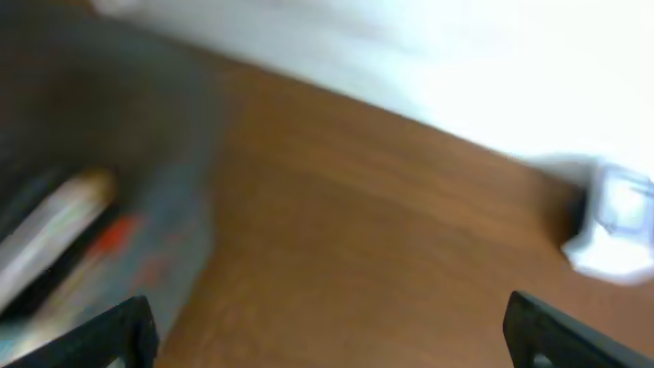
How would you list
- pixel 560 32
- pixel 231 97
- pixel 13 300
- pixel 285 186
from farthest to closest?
pixel 231 97
pixel 285 186
pixel 560 32
pixel 13 300

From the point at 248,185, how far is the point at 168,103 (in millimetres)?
179

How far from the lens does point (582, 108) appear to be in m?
0.453

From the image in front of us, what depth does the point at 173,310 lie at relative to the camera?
0.397m

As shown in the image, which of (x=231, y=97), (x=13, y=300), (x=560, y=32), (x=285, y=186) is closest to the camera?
(x=13, y=300)

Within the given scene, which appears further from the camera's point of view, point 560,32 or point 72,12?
point 72,12

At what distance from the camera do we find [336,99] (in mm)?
576

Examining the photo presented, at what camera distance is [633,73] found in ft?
1.287

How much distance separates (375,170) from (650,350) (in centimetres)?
44.3

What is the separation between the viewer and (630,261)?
1.498 feet

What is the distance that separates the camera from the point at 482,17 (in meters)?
0.402

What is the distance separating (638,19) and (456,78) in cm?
19.2

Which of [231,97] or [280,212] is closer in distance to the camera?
[280,212]

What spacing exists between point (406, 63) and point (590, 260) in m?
0.369

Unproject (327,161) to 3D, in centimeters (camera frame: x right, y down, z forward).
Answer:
(0.0, -3.3, 52.7)

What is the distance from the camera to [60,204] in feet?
1.264

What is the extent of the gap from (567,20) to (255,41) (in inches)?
16.34

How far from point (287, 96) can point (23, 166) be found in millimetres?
354

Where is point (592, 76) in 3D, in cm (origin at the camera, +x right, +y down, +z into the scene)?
(31.3, -12.7, 41.3)

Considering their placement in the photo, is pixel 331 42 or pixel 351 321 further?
pixel 331 42

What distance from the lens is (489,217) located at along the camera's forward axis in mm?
523

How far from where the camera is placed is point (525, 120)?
0.505m

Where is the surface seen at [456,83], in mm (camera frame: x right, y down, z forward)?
(179, -140, 494)
